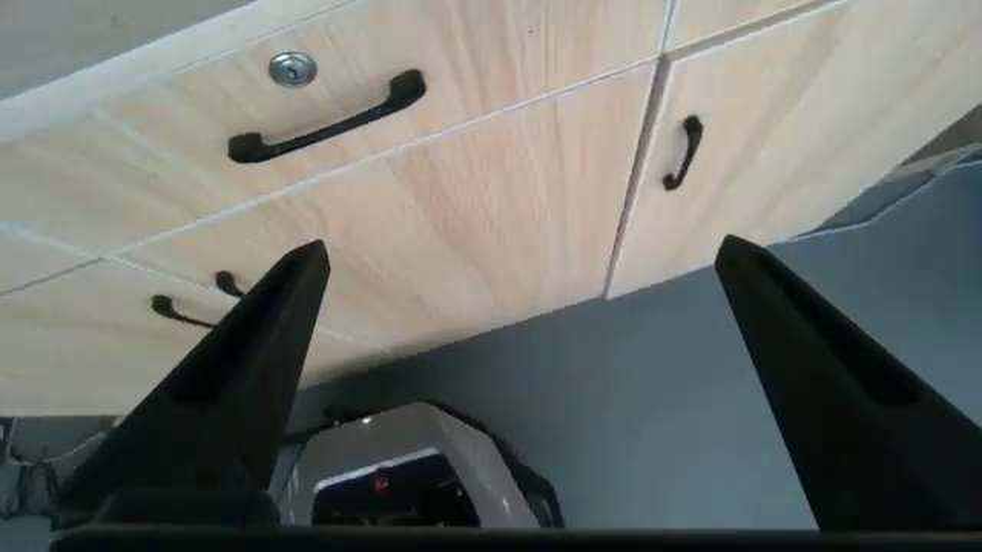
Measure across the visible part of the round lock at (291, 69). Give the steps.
Real size ≈ 2.4 cm
Edge pixels: (269, 69), (316, 69)
Apparent size = 316 − 269 = 47 px
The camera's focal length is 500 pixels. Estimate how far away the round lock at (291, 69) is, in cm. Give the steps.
Distance from the camera = focal length × real size ÷ apparent size = 500 × 2.4 ÷ 47 = 25.5 cm
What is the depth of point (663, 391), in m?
1.058
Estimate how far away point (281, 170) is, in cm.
34.8
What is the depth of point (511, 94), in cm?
34.6
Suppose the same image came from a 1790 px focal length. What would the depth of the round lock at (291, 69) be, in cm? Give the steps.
Distance from the camera = focal length × real size ÷ apparent size = 1790 × 2.4 ÷ 47 = 91.4 cm
